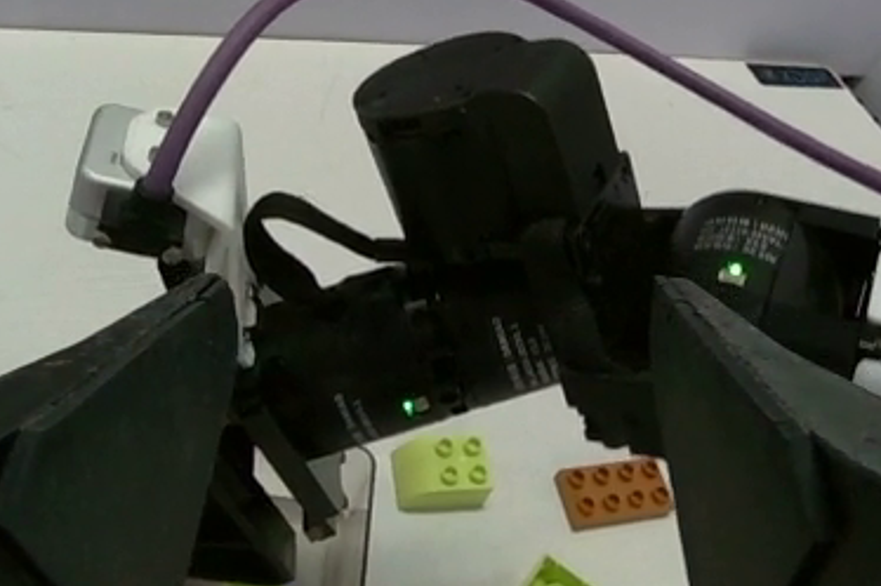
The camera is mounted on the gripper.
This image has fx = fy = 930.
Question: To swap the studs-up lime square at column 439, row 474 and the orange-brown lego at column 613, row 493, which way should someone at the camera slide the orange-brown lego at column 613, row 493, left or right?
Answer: Left.

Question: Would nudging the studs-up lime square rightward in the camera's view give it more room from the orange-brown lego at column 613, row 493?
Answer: No.

